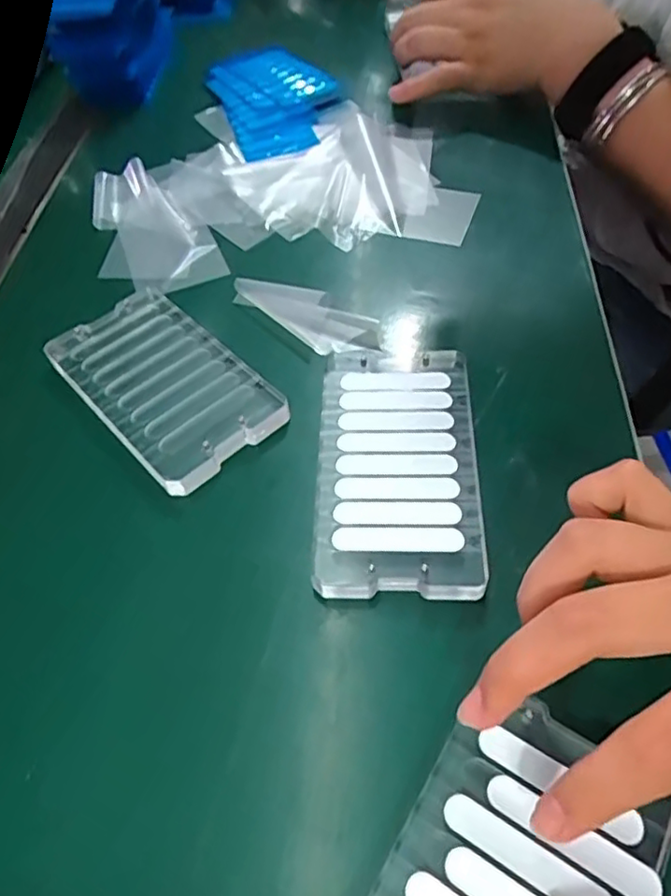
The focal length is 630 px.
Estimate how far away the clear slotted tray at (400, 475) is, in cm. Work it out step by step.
Edge pixels: (429, 352), (431, 601)
Real span ≈ 11.0 cm
Span in the image = √((431 − 429)² + (601 − 352)²) = 249 px
Depth = focal length × real span / span in the image = 630 × 11.0 / 249 = 27.8 cm
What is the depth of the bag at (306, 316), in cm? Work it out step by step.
Edge pixels: (236, 278), (377, 351)
Real span ≈ 8.6 cm
Span in the image = √((377 − 236)² + (351 − 278)²) = 159 px
Depth = focal length × real span / span in the image = 630 × 8.6 / 159 = 34.1 cm
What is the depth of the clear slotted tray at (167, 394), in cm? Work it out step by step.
Edge pixels: (79, 324), (217, 474)
Real span ≈ 10.2 cm
Span in the image = √((217 − 79)² + (474 − 324)²) = 204 px
Depth = focal length × real span / span in the image = 630 × 10.2 / 204 = 31.5 cm
